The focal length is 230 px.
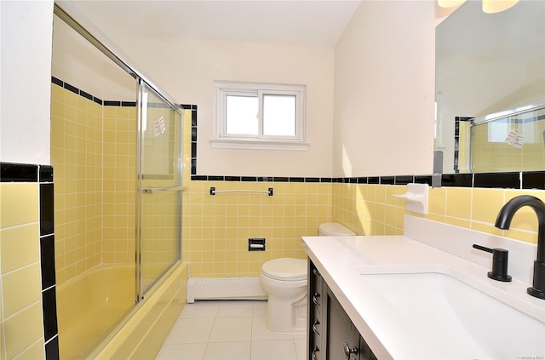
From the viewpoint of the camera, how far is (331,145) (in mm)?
2230

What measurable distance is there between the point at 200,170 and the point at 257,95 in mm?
909

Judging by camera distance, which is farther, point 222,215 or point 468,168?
point 222,215

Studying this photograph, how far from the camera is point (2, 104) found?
1.80 ft

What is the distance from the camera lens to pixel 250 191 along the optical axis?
2145mm

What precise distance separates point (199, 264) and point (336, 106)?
6.36 ft

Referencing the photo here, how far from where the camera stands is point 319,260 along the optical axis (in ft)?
2.54

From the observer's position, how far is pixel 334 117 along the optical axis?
220cm

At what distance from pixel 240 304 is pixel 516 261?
75.6 inches

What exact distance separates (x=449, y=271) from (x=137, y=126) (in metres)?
1.70

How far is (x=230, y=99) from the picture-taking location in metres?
2.23

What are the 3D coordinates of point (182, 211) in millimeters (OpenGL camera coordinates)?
(-832, -292, -2113)

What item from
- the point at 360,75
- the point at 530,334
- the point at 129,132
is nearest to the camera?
the point at 530,334

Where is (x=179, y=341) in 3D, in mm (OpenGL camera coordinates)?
(-635, -1101, -1554)

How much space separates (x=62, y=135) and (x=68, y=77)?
18.6 inches

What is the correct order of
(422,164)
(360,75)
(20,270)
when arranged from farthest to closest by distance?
(360,75), (422,164), (20,270)

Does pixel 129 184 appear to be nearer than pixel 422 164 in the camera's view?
No

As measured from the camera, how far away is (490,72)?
76cm

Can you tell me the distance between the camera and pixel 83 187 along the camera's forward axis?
186 cm

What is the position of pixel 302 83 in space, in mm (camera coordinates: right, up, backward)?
(291, 928, -2201)

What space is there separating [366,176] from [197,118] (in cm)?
155

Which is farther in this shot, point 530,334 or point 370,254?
point 370,254

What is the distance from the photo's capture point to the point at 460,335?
58 centimetres
